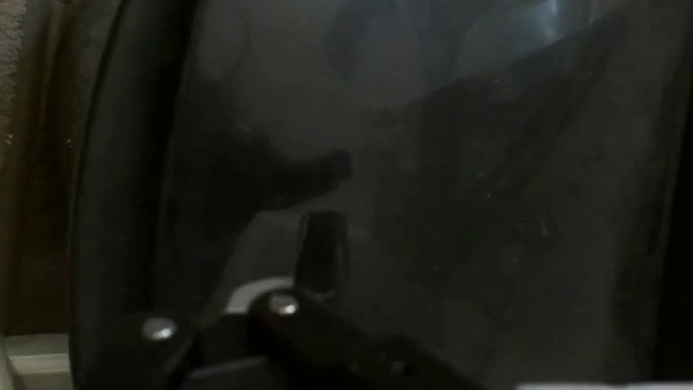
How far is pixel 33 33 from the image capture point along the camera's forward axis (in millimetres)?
725

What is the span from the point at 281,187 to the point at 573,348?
0.570ft

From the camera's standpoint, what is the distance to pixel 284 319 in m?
0.11

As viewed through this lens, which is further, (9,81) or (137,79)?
(9,81)

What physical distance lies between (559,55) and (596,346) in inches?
5.83

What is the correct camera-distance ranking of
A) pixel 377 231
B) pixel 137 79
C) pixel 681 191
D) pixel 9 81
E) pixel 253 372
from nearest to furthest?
1. pixel 253 372
2. pixel 137 79
3. pixel 377 231
4. pixel 681 191
5. pixel 9 81

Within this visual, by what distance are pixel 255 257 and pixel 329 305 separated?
118 mm

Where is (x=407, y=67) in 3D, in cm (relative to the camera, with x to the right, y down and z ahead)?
(2.3, -4.7, 25.8)

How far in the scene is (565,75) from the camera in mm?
299

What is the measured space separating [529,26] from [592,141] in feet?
0.21

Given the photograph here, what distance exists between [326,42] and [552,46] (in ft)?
0.35

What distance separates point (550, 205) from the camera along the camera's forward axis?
299 millimetres

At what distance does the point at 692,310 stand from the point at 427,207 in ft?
0.85

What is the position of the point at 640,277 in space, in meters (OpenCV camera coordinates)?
(0.157, 0.044, 0.365)

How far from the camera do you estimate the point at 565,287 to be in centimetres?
31.4

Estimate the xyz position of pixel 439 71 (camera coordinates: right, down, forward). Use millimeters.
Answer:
(36, -47, 265)

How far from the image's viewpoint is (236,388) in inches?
4.59

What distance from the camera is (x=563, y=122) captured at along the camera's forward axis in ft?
0.98

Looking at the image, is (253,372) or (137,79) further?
(137,79)

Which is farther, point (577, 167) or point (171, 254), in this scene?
point (577, 167)

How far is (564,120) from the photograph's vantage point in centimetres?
30.0

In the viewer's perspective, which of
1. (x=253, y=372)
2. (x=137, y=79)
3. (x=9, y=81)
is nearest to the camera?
(x=253, y=372)

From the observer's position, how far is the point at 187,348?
10.7 cm
